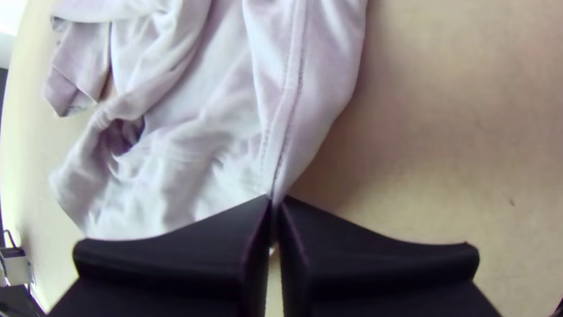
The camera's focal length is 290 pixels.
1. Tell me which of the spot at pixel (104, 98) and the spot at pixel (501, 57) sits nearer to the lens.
The spot at pixel (501, 57)
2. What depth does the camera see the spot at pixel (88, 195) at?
Approx. 189 millimetres
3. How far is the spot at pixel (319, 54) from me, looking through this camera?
Approx. 119 millimetres
